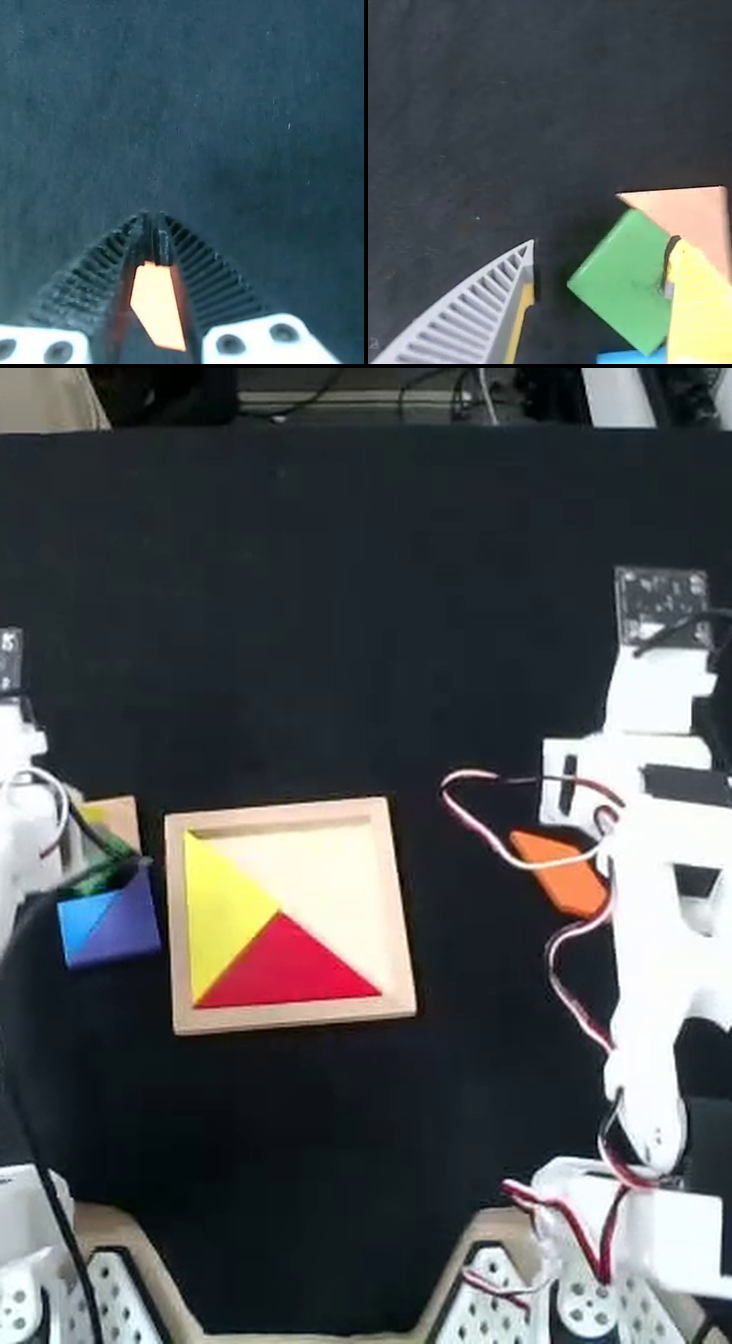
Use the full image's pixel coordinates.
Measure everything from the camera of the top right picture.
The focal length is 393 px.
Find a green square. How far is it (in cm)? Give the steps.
Location: (624, 283)
Edges: (605, 322), (665, 251)
Size in the image = √((665 − 605)² + (322 − 251)²) = 93 px
Actual size ≈ 3.1 cm
Depth = focal length × actual size / size in the image = 393 × 3.1 / 93 = 13.1 cm
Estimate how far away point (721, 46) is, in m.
0.137
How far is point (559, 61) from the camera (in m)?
0.139
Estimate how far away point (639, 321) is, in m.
0.131
